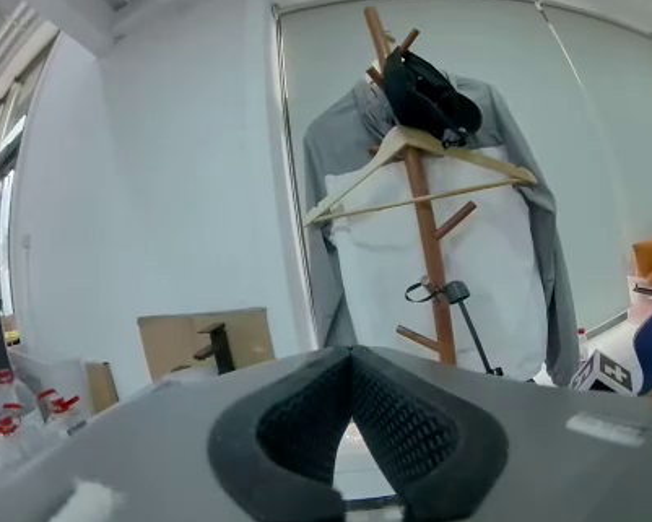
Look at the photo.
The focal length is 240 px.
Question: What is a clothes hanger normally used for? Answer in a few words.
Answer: Hanging up clothes

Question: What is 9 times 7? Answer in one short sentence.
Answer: 9 times 7 is 63.

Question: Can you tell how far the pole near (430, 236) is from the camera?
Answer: It's roughly 417 millimeters from the lens.

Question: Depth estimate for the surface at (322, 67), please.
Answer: Depth: 1013 millimeters.

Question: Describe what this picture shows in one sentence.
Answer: A dark gripper is in the foreground over a grey surface, with a wooden coat stand behind it holding a grey garment, a black cap and a wooden hanger in a white-walled room.

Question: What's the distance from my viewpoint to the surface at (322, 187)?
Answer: Looks like 493 millimeters.

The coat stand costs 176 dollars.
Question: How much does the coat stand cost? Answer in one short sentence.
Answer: The coat stand costs 176 dollars.

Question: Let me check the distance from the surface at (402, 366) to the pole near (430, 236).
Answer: About 371 millimeters, straight-line.

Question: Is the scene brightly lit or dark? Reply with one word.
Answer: Bright

